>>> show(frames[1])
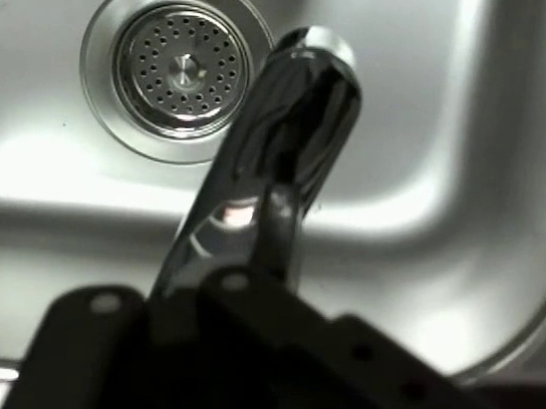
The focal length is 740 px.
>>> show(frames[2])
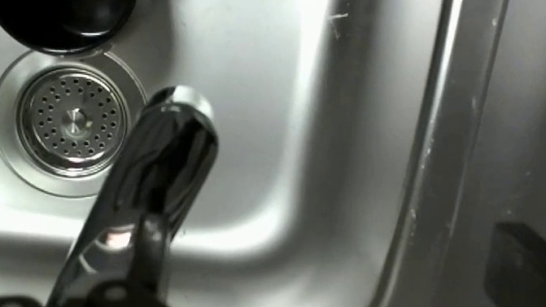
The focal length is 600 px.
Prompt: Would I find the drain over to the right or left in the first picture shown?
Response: left

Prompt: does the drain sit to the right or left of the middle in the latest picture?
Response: left

